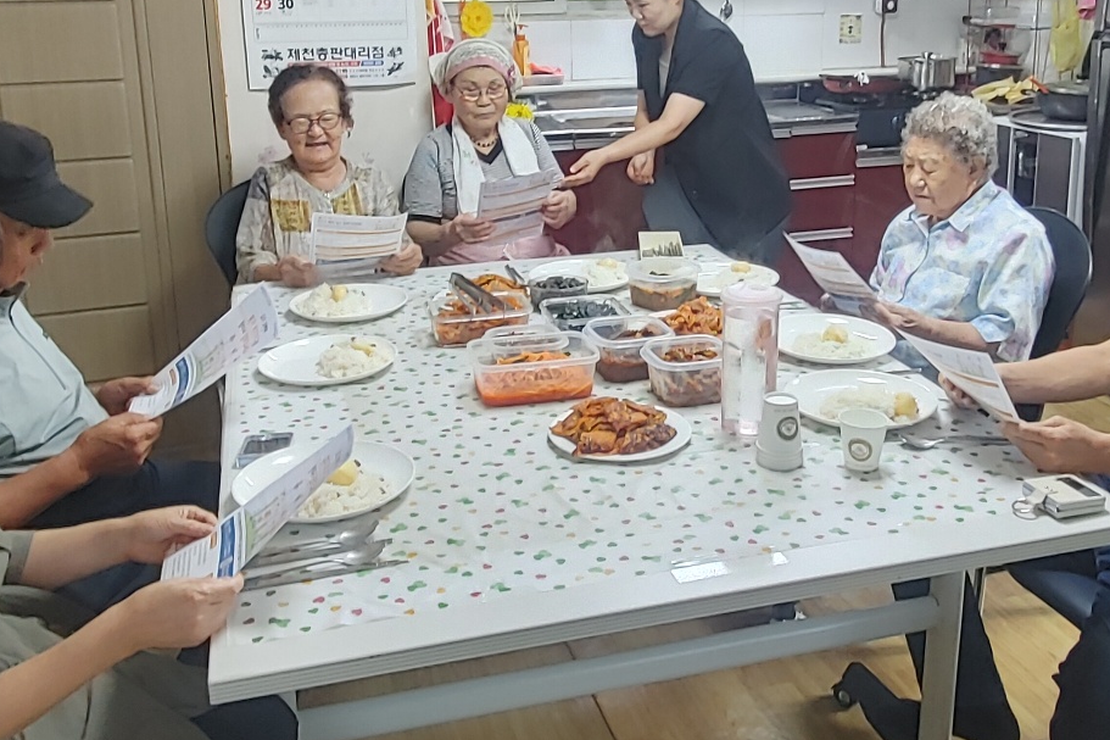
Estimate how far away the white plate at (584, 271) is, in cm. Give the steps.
Opposite edges: (525, 275), (627, 275)
Physical size ≈ 20.3 cm
Apparent size = 627 − 525 = 102 px
Focal length ≈ 1050 px
Distance = focal length × physical size ÷ apparent size = 1050 × 20.3 ÷ 102 = 209.0 cm
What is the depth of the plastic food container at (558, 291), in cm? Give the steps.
Opposite edges: (529, 293), (587, 281)
Physical size ≈ 10.9 cm
Apparent size = √((587 − 529)² + (293 − 281)²) = 59 px
Distance = focal length × physical size ÷ apparent size = 1050 × 10.9 ÷ 59 = 194.0 cm
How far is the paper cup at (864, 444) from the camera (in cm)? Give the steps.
Opposite edges: (864, 408), (864, 474)
Physical size ≈ 7.8 cm
Apparent size = 474 − 408 = 66 px
Distance = focal length × physical size ÷ apparent size = 1050 × 7.8 ÷ 66 = 124.1 cm
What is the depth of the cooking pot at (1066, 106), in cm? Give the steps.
Opposite edges: (1036, 103), (1088, 103)
Physical size ≈ 17.3 cm
Apparent size = 1088 − 1036 = 52 px
Distance = focal length × physical size ÷ apparent size = 1050 × 17.3 ÷ 52 = 349.3 cm
